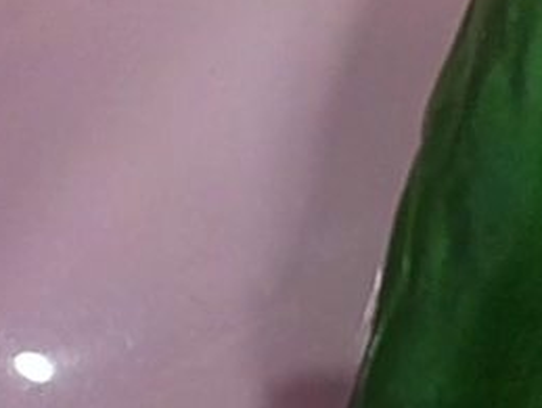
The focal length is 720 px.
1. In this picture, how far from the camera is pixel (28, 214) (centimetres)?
9.5 centimetres
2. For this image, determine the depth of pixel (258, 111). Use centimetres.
9.0 centimetres
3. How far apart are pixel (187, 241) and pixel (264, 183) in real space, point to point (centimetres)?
1.3 centimetres
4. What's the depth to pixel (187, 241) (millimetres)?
93 millimetres
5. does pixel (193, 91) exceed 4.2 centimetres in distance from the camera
yes
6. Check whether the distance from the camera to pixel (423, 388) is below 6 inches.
yes
